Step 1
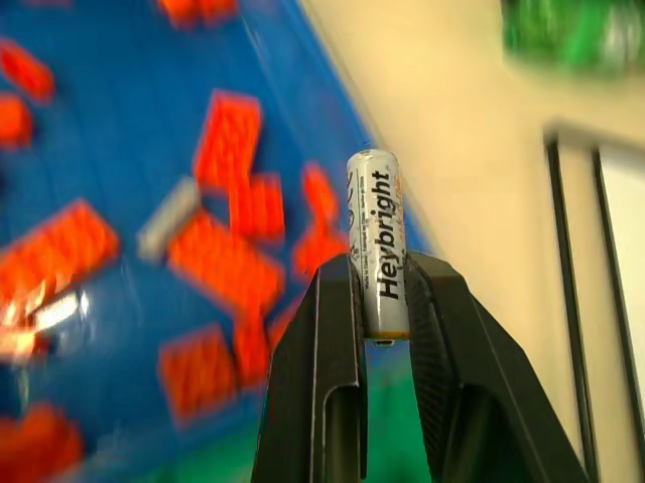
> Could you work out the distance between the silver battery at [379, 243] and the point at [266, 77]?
226 millimetres.
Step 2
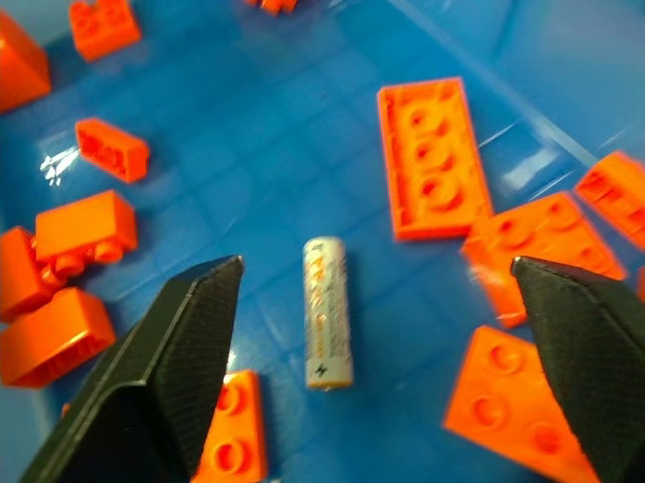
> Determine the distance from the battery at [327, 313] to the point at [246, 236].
46 millimetres.
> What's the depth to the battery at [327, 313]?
126 millimetres.
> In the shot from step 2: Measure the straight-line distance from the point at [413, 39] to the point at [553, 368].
154 millimetres.
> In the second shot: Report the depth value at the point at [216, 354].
82 millimetres.
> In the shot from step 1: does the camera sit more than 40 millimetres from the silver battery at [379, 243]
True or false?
True.
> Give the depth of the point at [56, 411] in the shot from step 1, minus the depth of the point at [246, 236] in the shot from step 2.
32 millimetres.
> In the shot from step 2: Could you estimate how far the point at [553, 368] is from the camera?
86 millimetres.
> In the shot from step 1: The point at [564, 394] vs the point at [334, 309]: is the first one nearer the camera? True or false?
False.
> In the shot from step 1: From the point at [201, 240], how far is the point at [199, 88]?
117 millimetres.
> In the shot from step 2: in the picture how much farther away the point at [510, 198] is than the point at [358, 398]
20 millimetres.
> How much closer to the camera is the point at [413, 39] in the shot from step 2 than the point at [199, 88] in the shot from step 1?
90 millimetres.
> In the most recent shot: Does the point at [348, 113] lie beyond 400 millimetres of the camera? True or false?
False.
